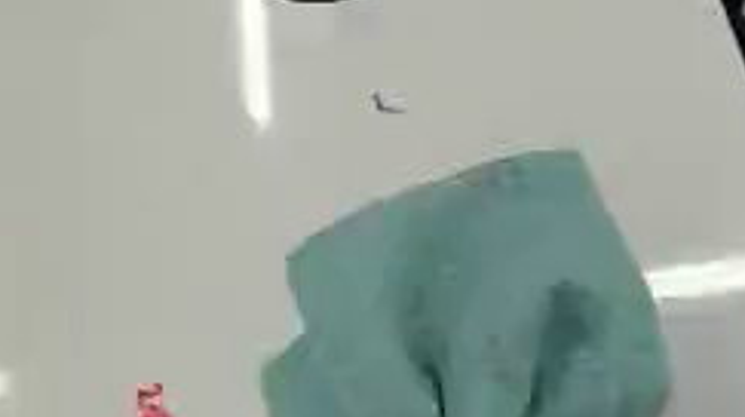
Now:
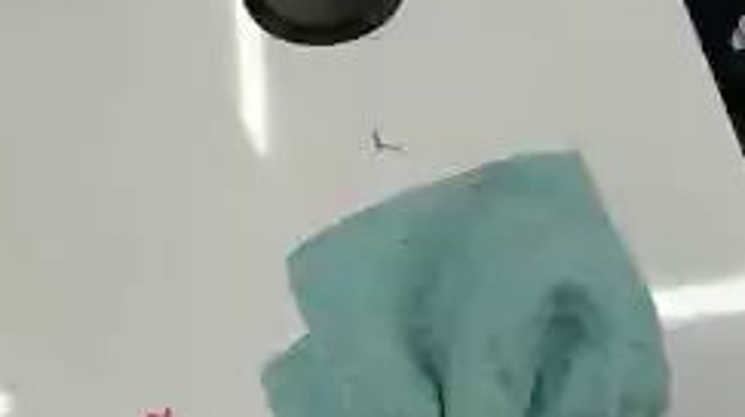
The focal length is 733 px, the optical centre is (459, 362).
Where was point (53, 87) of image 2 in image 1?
[38, 47]
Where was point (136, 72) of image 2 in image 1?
[125, 30]
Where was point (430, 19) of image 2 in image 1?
out of view
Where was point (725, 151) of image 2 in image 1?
out of view
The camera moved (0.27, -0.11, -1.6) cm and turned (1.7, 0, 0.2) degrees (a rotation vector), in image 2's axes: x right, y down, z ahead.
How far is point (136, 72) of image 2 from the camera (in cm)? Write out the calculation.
In image 1: (125, 30)
Lens distortion: small
With the camera's turn undone = (125, 30) rotated by (-1.7, 0, -0.2) degrees = (128, 57)
Disparity in y = 57 - 72 = -15 px
Pixels from centre = 57 - 362 = -305 px
Depth = (focal length · move down - pixels from centre · move ahead) / disparity = (733 · (-0.11) - (-305) · (-1.6)) / (-15) = (-80.63 - 488) / (-15) = -568.63 / (-15) = 37.9 cm
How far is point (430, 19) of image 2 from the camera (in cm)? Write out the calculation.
In image 1: out of view, so can't triangulate
Depth by eye ≈ 39.0 cm
